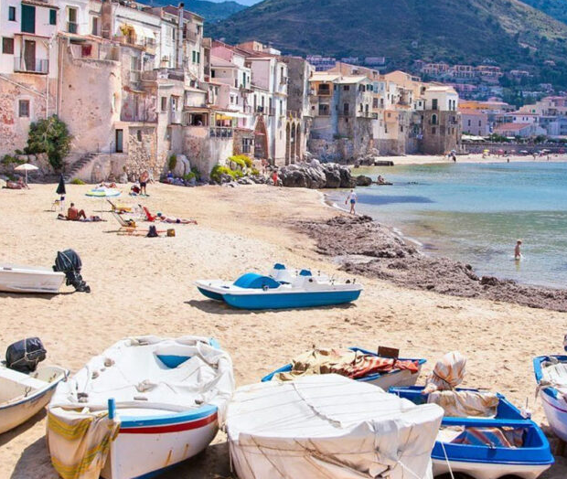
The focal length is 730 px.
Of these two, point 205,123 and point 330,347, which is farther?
point 205,123

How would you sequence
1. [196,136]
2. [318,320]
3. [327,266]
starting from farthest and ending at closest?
[196,136], [327,266], [318,320]

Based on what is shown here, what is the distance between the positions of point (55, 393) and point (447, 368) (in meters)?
4.83

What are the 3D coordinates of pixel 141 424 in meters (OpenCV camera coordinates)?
(-1.39, 1.81, 7.35)

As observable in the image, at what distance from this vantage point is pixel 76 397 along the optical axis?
8.12m

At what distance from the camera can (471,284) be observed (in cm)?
2085

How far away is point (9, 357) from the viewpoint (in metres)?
9.55

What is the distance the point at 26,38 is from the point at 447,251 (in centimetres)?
2397

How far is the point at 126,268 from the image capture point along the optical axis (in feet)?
61.5

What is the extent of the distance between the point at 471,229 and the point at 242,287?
74.3ft

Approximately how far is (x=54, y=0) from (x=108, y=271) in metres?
27.8

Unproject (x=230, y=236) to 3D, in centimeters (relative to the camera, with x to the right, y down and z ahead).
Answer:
(-188, -13, 2579)

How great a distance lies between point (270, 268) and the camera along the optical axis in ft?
68.4

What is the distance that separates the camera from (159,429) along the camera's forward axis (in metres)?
7.43

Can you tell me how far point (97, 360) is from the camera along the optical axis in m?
9.45

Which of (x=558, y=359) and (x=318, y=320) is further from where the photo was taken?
(x=318, y=320)

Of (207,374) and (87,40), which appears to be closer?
(207,374)

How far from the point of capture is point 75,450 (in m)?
7.36

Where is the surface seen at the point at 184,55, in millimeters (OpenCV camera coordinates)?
(-7428, -13791, 53627)

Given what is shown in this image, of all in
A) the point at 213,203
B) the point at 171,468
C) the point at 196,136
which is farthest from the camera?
the point at 196,136

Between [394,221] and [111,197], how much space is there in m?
14.5

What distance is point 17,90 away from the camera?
121 feet

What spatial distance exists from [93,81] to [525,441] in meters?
35.2
